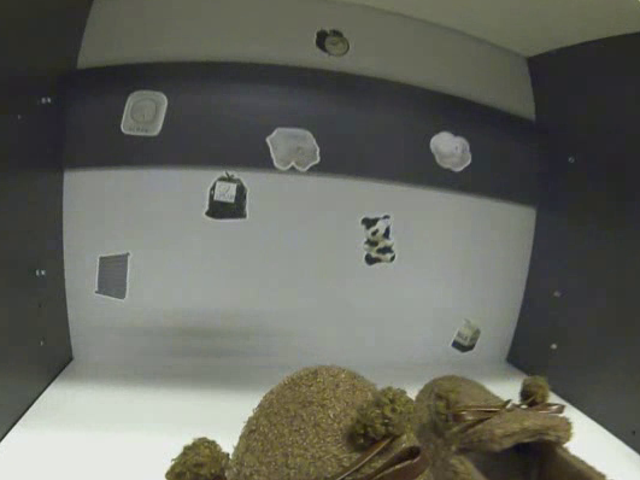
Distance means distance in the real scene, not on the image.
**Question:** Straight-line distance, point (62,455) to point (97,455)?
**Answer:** approx. 2.3 cm

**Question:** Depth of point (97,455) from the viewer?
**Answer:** approx. 16.5 cm

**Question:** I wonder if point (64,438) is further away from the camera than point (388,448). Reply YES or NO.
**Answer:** YES

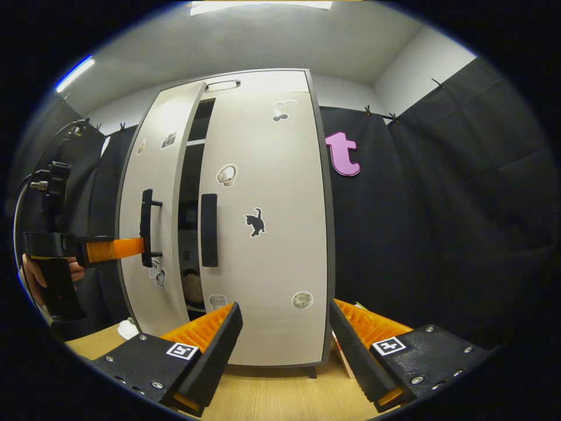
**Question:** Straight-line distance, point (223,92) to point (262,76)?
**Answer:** approx. 13.9 cm

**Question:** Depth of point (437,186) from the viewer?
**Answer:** approx. 65.4 cm

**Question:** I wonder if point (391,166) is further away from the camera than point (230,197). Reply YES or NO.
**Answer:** YES

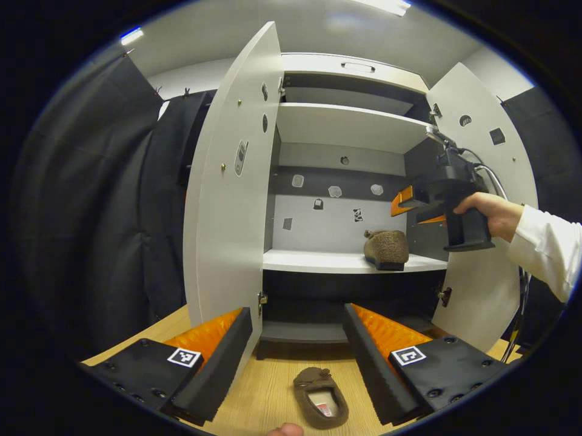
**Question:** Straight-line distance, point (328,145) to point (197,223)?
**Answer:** approx. 66.7 cm

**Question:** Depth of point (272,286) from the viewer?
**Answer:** approx. 63.5 cm

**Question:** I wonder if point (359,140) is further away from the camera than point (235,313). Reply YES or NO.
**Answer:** YES

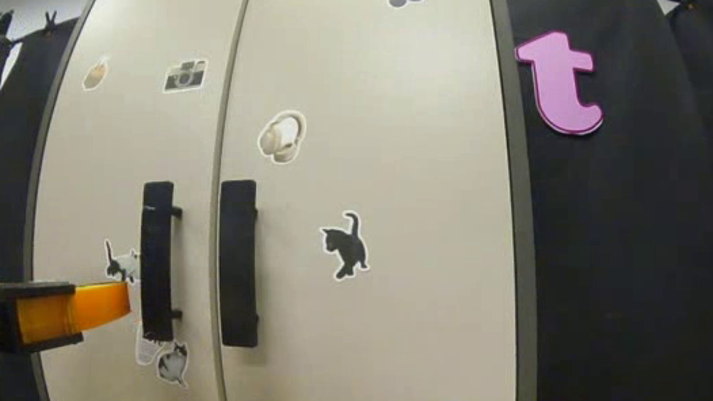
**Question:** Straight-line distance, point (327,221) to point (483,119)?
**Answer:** approx. 16.7 cm

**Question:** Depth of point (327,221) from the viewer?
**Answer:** approx. 35.8 cm

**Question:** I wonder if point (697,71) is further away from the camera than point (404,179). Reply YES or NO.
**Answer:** YES

